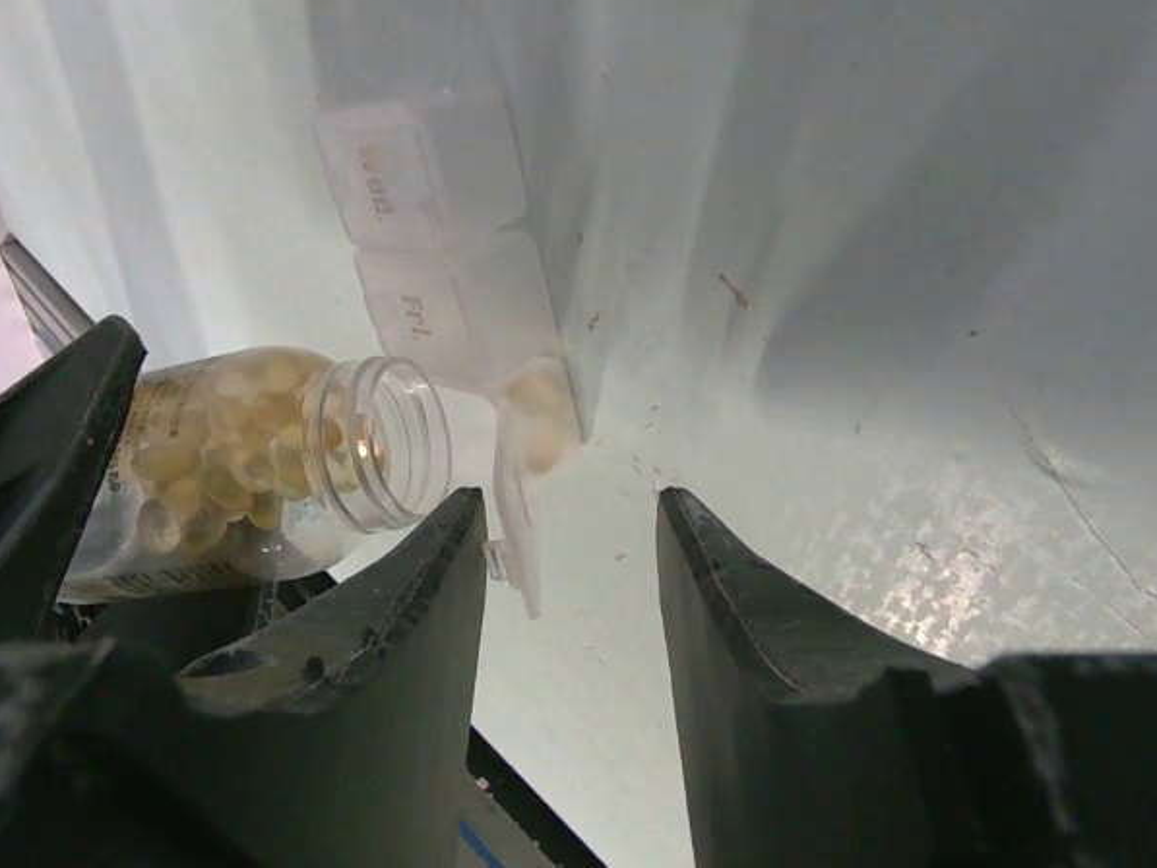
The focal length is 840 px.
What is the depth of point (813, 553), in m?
0.156
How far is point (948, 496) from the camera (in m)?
0.130
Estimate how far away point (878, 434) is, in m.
0.134
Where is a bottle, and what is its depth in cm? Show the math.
Pixel: (280, 460)
Edge pixels: (233, 353), (262, 579)
Size in the image = √((262 − 233)² + (579 − 353)²) = 228 px
Real size ≈ 5.0 cm
Depth = focal length × real size / size in the image = 840 × 5.0 / 228 = 18.4 cm
